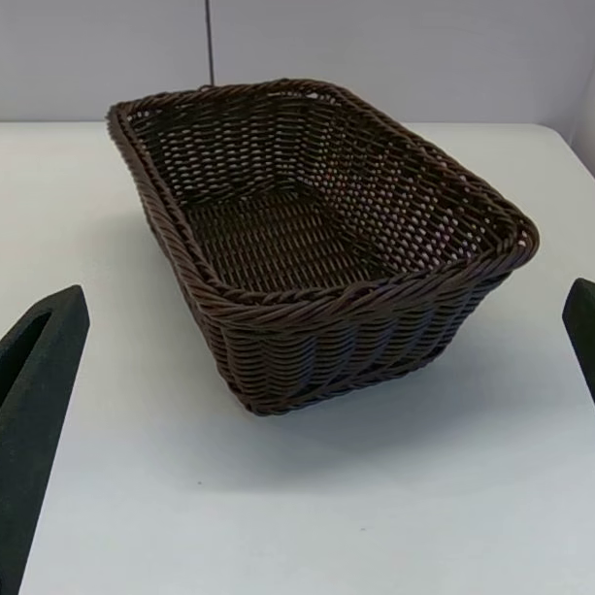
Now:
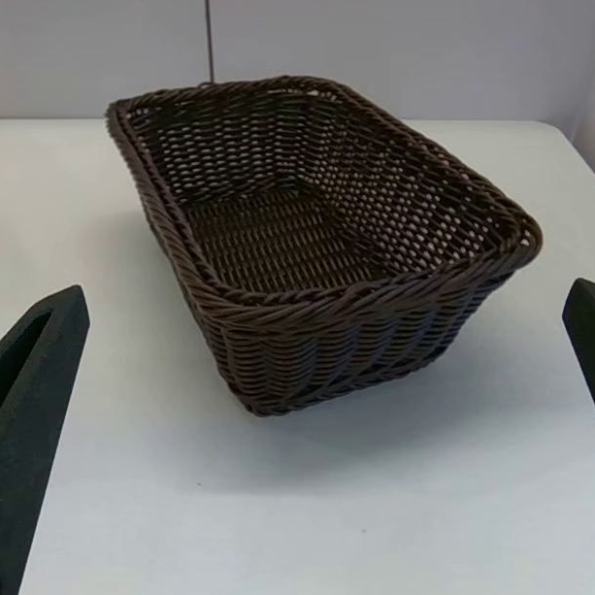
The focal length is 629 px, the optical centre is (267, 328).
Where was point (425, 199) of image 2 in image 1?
[423, 200]
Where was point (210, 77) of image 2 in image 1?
[210, 79]
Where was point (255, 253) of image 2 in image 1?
[255, 255]
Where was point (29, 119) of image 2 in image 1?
[29, 122]
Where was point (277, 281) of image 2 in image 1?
[276, 282]
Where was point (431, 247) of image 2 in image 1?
[429, 248]
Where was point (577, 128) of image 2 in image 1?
[574, 131]
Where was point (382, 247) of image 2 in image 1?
[381, 249]
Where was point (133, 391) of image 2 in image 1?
[133, 391]
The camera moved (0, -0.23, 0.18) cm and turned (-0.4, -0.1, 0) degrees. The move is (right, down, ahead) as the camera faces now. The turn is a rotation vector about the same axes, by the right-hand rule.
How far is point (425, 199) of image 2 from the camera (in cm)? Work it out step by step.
Match in image 1: (423, 200)
Lens distortion: small
Corrected for the turn = (423, 200) rotated by (0.4, 0.1, 0) degrees = (424, 195)
Parallax in y = 195 - 199 = -4 px, too small to triangulate
Estimated depth ≈ 40.7 cm
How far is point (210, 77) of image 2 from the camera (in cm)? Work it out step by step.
Match in image 1: (210, 79)
Lens distortion: small
Corrected for the turn = (210, 79) rotated by (0.4, 0.1, 0) degrees = (211, 74)
Parallax in y = 74 - 77 = -3 px, too small to triangulate
Estimated depth ≈ 67.0 cm
